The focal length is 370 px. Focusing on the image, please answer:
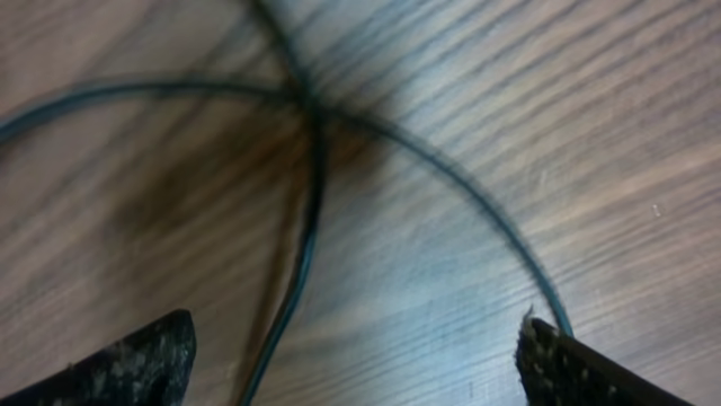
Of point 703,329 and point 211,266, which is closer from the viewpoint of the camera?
point 211,266

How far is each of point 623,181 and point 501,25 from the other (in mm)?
71

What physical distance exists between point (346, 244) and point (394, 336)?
0.044 meters

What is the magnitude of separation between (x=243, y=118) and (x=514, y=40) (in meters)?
0.088

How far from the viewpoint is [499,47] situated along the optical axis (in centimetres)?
11.4

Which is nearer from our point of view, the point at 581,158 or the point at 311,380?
the point at 581,158

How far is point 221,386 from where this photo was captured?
145 millimetres

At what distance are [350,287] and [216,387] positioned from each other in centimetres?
6.9

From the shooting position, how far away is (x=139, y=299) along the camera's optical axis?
0.132 metres

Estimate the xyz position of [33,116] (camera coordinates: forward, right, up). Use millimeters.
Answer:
(112, -101, 27)

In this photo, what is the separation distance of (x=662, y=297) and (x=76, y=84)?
0.223m

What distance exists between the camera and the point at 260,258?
5.11 inches

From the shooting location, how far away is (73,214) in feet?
0.398

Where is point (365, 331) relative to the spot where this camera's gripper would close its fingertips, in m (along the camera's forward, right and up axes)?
(0.046, 0.003, -0.015)

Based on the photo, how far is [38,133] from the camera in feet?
0.372

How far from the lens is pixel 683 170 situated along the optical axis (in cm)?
12.9

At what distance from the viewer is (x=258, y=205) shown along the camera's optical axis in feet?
0.408

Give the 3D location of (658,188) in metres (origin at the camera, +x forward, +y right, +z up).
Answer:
(0.131, 0.107, 0.005)

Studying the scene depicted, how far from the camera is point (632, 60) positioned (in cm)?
11.7

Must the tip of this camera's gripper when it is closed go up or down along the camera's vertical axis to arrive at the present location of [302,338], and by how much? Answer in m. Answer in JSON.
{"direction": "down", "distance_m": 0.018}

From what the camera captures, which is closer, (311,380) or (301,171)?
(301,171)

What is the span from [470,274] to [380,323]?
0.127ft

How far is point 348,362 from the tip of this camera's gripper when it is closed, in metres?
0.058

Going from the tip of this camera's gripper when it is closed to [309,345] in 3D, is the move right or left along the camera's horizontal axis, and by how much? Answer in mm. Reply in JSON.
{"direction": "left", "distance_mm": 19}

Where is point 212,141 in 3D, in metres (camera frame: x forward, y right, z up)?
(0.117, -0.048, 0.020)
